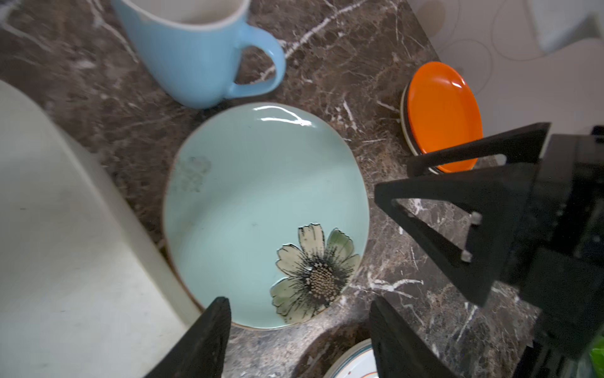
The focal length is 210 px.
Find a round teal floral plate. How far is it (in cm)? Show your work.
Position in the image: (267, 205)
Edge pixels: (165, 236), (366, 193)
Size in pixels = √((366 - 165)² + (236 - 193)²) = 206 px
True size ≈ 19.4 cm
Depth = focal length · true size / size in pixels = 210 · 19.4 / 206 = 19.8 cm
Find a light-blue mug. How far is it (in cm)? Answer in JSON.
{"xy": [189, 37], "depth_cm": 12.3}
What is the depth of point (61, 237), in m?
0.160
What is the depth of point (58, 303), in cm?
15.2
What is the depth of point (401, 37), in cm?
34.1
